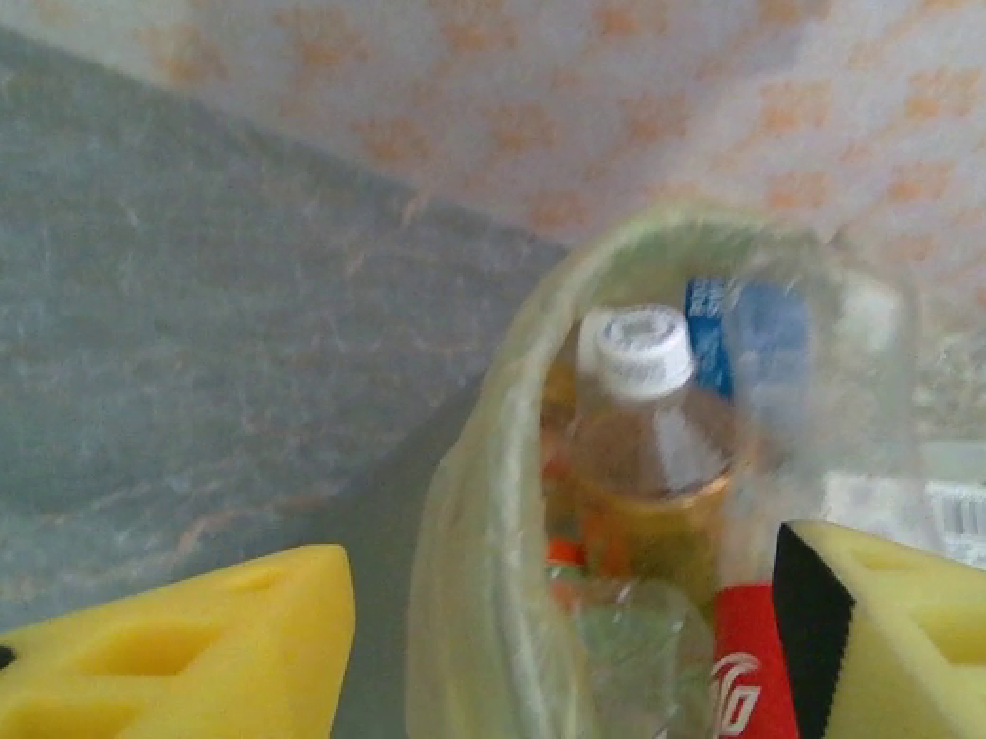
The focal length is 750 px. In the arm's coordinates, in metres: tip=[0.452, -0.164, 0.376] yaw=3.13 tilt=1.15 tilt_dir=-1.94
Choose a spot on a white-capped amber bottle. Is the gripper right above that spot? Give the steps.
White-capped amber bottle: pixel (641, 436)
Where the gripper would land: (96, 708)
Error right in the picture ≈ 0.104 m
Error up in the picture ≈ 0.070 m
Picture right, in the arm's axes = (cos(yaw), sin(yaw)) = (cos(3.13), sin(3.13)) = (-1.000, 0.012)
Picture up, in the arm's axes = (-sin(yaw), cos(yaw)) = (-0.012, -1.000)
Move = error right × picture right + error up × picture up = 0.104 × (-1.000, 0.012) + 0.070 × (-0.012, -1.000) = (-0.105, -0.069) m
New position = tip + move = (0.452, -0.164) + (-0.105, -0.069) = (0.347, -0.233) m
Distance to move = √((-0.105)² + (-0.069)²) = 0.126 m
Lined up (within 0.02 m)? 0.126 ≥ 0.02, so no
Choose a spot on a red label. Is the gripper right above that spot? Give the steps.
Red label: pixel (744, 683)
Where the gripper would land: (96, 708)
Error right in the picture ≈ 0.118 m
Error up in the picture ≈ -0.004 m
Picture right, in the arm's axes = (cos(yaw), sin(yaw)) = (cos(3.13), sin(3.13)) = (-1.000, 0.012)
Picture up, in the arm's axes = (-sin(yaw), cos(yaw)) = (-0.012, -1.000)
Move = error right × picture right + error up × picture up = 0.118 × (-1.000, 0.012) + (-0.004) × (-0.012, -1.000) = (-0.118, 0.005) m
New position = tip + move = (0.452, -0.164) + (-0.118, 0.005) = (0.334, -0.159) m
Distance to move = √((-0.118)² + 0.005²) = 0.118 m
Lined up (within 0.02 m)? 0.118 ≥ 0.02, so no
